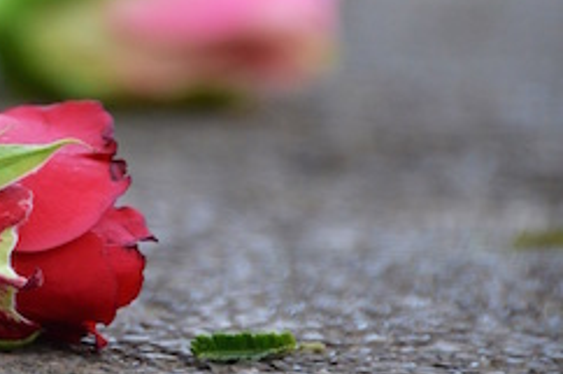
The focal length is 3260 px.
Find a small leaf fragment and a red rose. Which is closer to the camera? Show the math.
Small leaf fragment: at (243, 347), depth ≈ 53.8 cm
Red rose: at (12, 235), depth ≈ 48.7 cm
Depths: 48.7 < 53.8
Closer to the camera: red rose
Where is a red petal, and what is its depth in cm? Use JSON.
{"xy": [36, 126], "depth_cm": 50.1}
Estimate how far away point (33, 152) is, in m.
0.490
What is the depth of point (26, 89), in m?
0.775
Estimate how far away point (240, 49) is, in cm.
74.3
